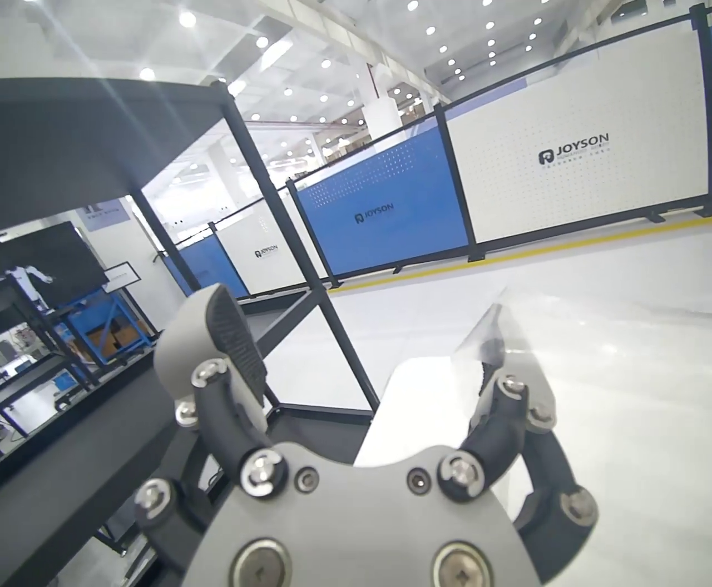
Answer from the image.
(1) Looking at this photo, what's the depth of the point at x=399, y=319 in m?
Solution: 1.9 m
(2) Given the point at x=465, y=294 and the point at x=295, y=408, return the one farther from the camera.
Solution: the point at x=465, y=294
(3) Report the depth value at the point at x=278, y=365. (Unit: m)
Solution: 1.9 m
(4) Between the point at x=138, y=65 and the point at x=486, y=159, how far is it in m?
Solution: 4.4 m
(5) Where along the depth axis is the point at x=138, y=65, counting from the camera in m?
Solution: 3.1 m
